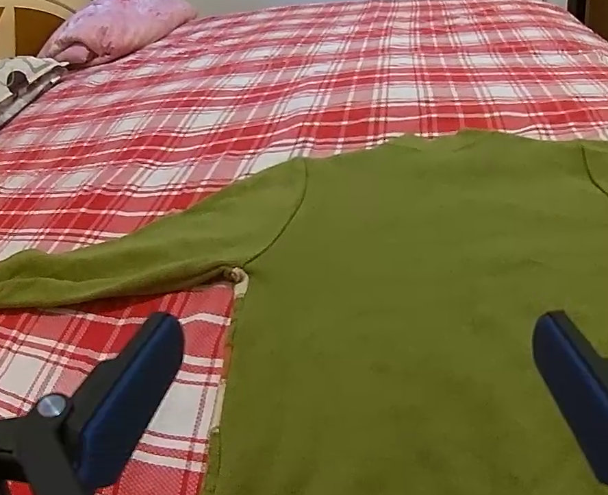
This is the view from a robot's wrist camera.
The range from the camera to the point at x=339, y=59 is 80.3 cm.
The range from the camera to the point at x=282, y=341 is 31.6 cm.
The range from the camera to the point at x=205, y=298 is 36.8 cm.
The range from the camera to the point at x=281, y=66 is 81.9 cm.
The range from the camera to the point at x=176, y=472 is 25.1 cm.
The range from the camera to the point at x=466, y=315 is 30.6 cm.
